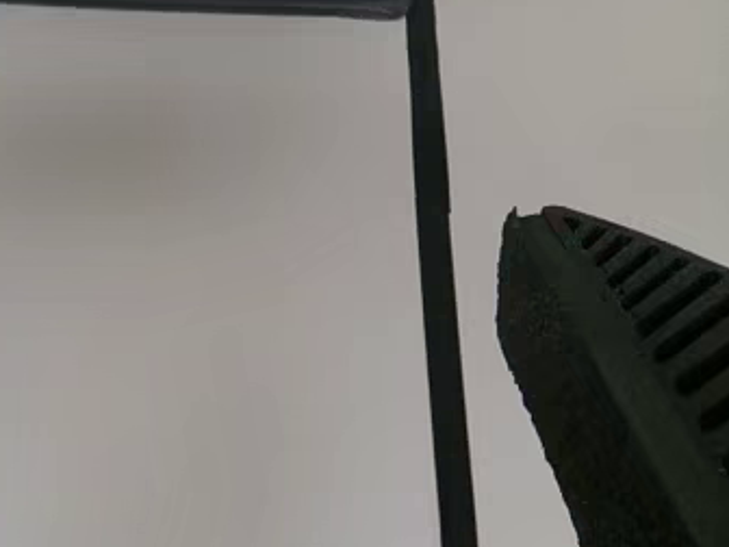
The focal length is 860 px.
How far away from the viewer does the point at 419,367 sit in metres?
0.45

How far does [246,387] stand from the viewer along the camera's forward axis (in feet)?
1.42

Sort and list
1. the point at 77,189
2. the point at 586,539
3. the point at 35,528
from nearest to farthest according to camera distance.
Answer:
the point at 586,539
the point at 35,528
the point at 77,189

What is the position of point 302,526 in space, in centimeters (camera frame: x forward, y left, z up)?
(41.7, 3.0, -11.9)

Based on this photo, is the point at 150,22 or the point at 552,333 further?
the point at 150,22

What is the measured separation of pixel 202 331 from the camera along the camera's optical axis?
43.8cm

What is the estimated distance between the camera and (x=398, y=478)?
0.43 m

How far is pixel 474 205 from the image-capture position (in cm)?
48.4

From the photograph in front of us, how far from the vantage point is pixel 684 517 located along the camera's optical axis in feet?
0.33

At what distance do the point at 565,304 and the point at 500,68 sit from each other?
0.41m

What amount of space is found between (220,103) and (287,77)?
0.04 metres

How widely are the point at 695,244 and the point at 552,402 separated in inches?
15.38

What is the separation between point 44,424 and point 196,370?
0.255ft

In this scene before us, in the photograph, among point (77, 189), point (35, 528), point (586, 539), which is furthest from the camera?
point (77, 189)

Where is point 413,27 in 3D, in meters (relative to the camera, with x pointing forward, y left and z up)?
(0.519, -0.030, 0.152)

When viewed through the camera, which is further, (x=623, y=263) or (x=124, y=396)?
(x=124, y=396)

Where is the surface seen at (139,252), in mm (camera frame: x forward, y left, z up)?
(445, 119, 11)

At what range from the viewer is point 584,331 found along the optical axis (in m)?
0.13

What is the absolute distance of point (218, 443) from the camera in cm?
42.2

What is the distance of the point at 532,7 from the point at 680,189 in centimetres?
14.4

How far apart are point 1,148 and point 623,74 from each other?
1.222ft

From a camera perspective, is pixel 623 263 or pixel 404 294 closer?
pixel 623 263

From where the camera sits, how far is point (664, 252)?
0.15 m
